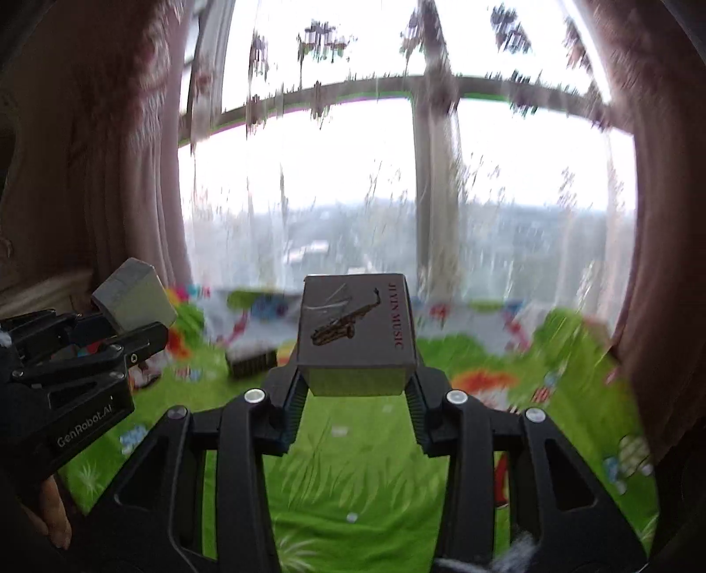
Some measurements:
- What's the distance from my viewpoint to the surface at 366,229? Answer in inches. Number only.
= 25
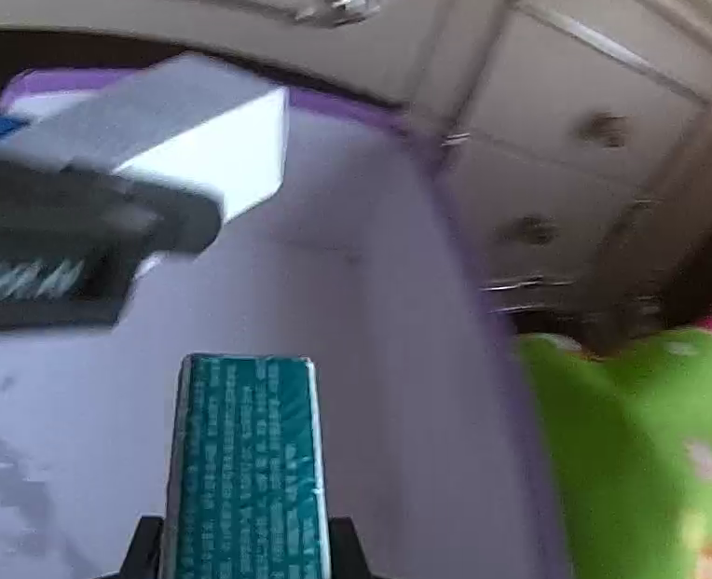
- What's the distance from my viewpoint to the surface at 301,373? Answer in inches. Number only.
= 5
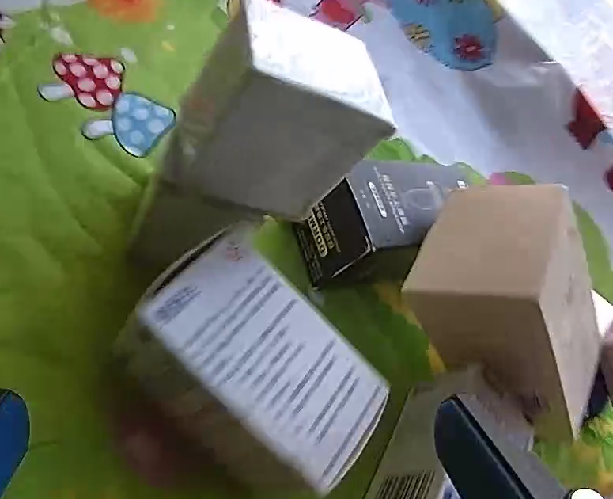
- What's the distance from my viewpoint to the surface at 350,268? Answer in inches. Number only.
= 7
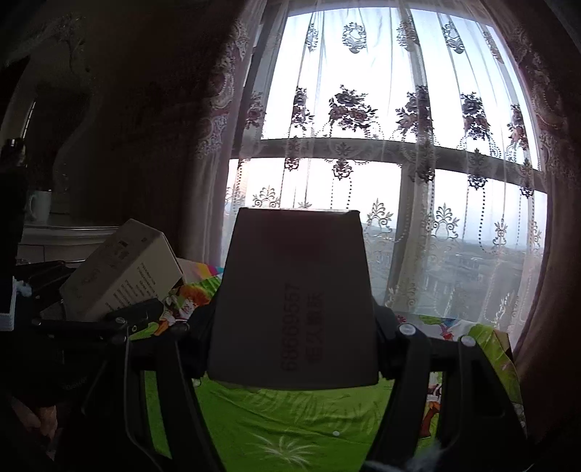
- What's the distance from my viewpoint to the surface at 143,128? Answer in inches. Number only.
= 29
